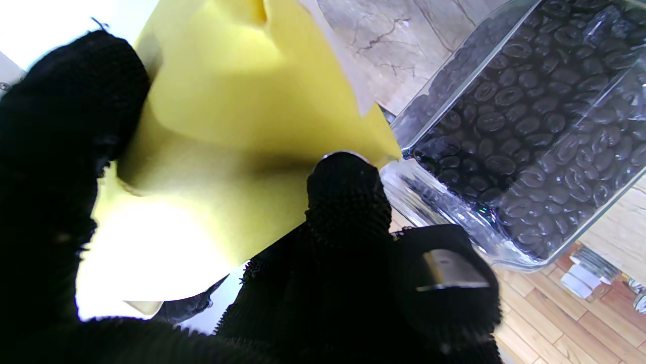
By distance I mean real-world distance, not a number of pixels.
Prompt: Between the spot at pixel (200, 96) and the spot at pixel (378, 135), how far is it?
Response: Approx. 62 millimeters

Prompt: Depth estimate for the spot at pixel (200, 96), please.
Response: Approx. 76 millimeters

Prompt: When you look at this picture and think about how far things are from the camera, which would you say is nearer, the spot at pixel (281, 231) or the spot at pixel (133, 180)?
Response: The spot at pixel (133, 180)

